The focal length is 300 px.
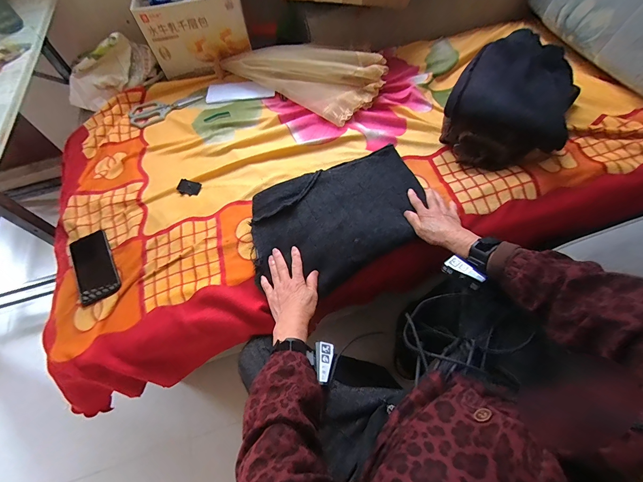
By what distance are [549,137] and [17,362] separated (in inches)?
67.91

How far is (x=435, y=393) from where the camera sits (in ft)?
1.18

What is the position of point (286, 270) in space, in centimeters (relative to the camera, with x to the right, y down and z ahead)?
(-7.0, 6.0, 59.1)

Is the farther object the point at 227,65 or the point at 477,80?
the point at 227,65

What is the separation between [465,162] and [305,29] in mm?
735

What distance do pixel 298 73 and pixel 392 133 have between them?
36.1 centimetres

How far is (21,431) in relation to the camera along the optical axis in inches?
36.37

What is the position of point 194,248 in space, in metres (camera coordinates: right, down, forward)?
(-0.282, 0.018, 0.657)

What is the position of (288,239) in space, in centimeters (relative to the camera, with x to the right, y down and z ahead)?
(-6.9, -0.2, 61.9)

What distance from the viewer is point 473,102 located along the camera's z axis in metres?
0.69

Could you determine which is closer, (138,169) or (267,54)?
(138,169)

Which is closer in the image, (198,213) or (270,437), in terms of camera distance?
(270,437)

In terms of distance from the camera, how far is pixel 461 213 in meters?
0.64

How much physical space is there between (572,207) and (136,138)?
1150mm

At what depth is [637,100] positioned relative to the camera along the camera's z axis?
0.79 metres

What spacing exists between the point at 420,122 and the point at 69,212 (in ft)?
3.02

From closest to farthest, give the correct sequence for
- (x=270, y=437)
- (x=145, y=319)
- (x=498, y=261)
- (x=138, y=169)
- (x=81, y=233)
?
(x=270, y=437) < (x=498, y=261) < (x=145, y=319) < (x=81, y=233) < (x=138, y=169)

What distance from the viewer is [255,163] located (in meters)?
0.77

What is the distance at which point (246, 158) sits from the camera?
30.53 inches

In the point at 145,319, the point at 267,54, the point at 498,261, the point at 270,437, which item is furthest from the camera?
the point at 267,54

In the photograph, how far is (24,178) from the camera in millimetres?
1308

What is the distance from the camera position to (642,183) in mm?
657

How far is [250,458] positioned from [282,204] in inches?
18.05
